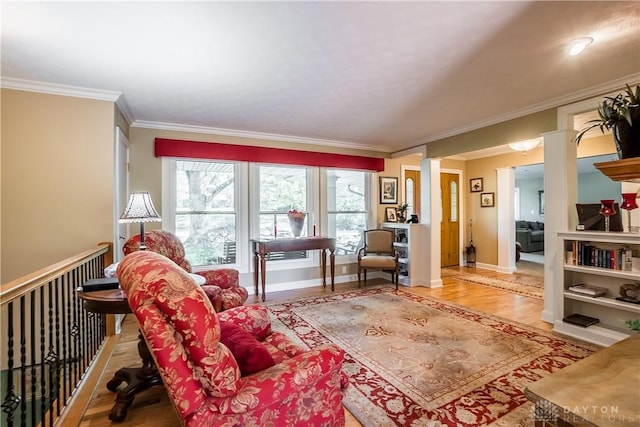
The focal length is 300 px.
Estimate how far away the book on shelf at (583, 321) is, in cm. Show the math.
Endpoints: (565, 317), (596, 324)
Real size ≈ 31.5 cm
Size in pixels = √((596 − 565)² + (324 − 317)²) = 32 px
Depth = focal length × real size / size in pixels = 300 × 31.5 / 32 = 295.3 cm
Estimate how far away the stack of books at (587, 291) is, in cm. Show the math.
Endpoints: (568, 287), (606, 294)
Real size ≈ 38.1 cm
Size in pixels = √((606 − 568)² + (294 − 287)²) = 39 px
Depth = focal length × real size / size in pixels = 300 × 38.1 / 39 = 293.1 cm
